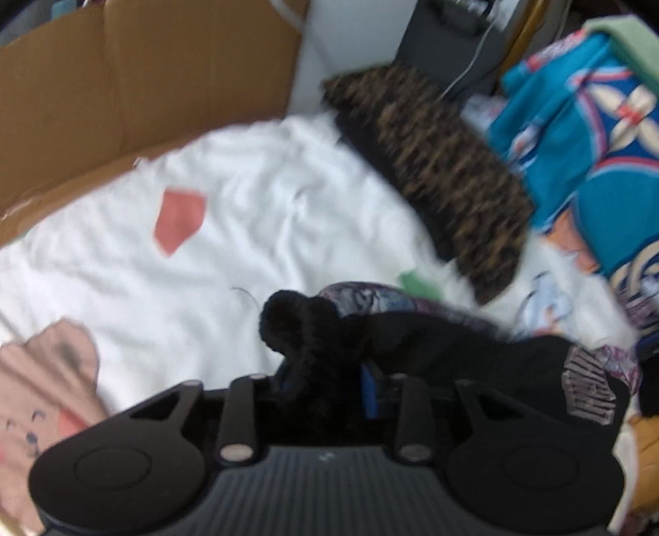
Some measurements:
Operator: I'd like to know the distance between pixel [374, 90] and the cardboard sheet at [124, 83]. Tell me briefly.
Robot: That's roughly 29 cm.
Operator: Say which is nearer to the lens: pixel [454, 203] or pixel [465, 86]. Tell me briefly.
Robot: I'd say pixel [454, 203].
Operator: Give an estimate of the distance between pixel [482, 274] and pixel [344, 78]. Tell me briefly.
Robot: My estimate is 30 cm.
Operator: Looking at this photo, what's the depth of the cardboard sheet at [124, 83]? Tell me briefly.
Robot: The camera is 22 cm from the cardboard sheet at [124, 83].
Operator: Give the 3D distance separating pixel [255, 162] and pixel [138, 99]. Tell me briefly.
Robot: Looks like 17 cm.
